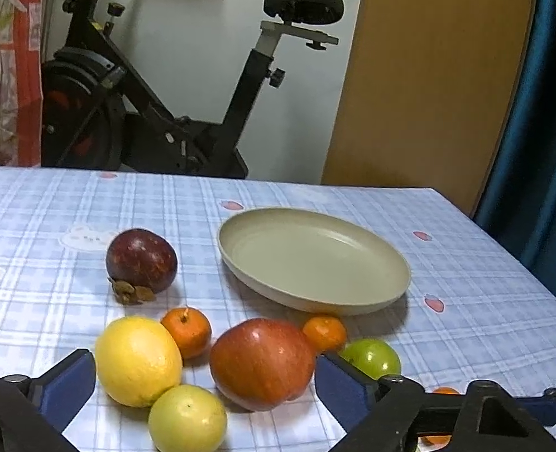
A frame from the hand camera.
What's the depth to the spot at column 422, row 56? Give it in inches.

26.3 inches.

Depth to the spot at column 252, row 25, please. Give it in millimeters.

1268 millimeters.

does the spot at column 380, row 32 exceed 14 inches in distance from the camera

Yes.

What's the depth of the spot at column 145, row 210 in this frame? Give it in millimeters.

472 millimeters.

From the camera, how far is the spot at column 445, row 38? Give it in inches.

25.3 inches.

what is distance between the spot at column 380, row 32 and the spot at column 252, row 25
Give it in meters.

0.727 meters.

